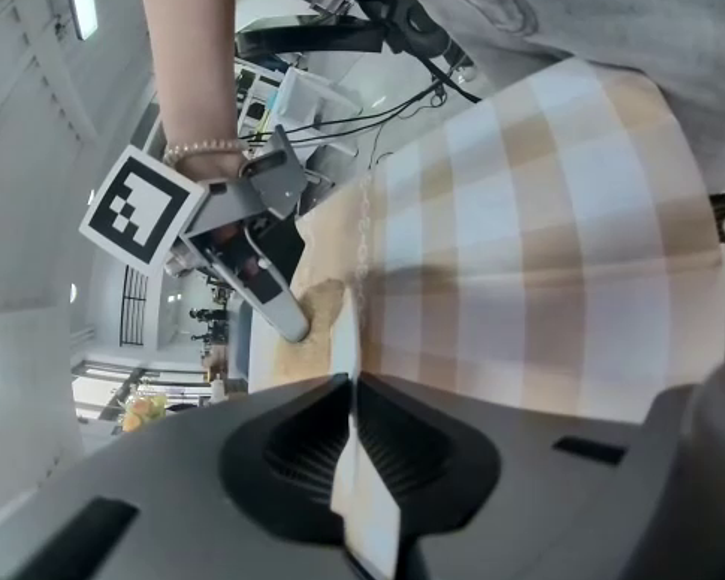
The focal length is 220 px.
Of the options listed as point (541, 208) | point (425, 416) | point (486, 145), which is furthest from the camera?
point (486, 145)

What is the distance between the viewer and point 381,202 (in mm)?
210

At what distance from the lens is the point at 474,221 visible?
136 millimetres

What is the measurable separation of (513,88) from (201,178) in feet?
0.763

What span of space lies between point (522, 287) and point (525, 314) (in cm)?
1.5

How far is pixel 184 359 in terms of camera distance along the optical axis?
3.112 meters

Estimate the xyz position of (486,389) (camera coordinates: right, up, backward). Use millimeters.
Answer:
(75, -62, -124)

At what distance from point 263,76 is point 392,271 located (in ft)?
12.754

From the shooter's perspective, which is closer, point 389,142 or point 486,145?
point 486,145

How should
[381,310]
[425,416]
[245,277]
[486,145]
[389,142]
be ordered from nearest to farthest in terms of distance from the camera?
1. [425,416]
2. [486,145]
3. [245,277]
4. [381,310]
5. [389,142]

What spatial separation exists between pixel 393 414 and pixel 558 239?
11.8cm

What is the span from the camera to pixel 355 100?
151.0cm

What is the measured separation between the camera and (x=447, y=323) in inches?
5.89

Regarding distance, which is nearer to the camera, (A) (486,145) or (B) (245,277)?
(A) (486,145)

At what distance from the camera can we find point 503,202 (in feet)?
0.395

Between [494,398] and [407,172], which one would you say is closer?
[494,398]

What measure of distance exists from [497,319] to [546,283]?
1.36 inches

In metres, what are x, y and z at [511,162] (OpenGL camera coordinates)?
(0.095, 0.078, -0.113)

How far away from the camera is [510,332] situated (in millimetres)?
116

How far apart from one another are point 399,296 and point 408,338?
0.114 ft

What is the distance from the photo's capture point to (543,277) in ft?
0.338

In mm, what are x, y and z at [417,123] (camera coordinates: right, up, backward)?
(323, 935, -1055)

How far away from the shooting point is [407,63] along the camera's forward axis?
1109 mm
